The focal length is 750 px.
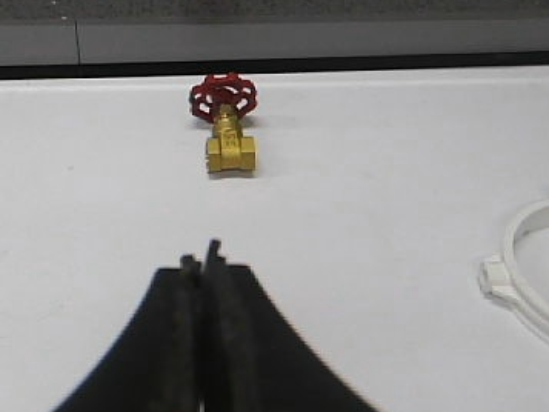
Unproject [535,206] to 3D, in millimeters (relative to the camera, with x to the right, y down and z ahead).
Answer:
(167, -1, 509)

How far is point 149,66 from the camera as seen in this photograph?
62.2cm

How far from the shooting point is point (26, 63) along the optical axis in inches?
23.86

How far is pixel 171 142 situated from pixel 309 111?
11.5 centimetres

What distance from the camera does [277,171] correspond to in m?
0.544

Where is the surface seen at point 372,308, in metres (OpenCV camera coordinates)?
(0.057, 0.059, 0.459)

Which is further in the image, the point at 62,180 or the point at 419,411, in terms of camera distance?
the point at 62,180

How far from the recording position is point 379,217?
1.697 feet

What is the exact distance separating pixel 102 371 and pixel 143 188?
1.439 ft

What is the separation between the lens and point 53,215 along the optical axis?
19.43 inches

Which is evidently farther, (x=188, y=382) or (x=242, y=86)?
(x=242, y=86)

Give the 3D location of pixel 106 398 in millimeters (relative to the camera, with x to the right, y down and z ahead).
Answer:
(-18, 21, 82)

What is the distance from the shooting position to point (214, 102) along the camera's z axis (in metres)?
0.556

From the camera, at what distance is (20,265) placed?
1.510ft

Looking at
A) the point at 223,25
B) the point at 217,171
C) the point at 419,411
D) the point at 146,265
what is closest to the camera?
the point at 419,411

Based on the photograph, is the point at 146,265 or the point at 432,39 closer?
the point at 146,265

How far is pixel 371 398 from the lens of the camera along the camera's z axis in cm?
41.4

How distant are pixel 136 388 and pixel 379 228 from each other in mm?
432

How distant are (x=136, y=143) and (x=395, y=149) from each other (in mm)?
193

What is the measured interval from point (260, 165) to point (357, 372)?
17.9cm

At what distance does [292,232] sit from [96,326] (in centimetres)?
14.3

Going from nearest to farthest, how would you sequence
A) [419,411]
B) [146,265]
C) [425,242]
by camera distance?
[419,411] < [146,265] < [425,242]

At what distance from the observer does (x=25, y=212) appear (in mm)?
494
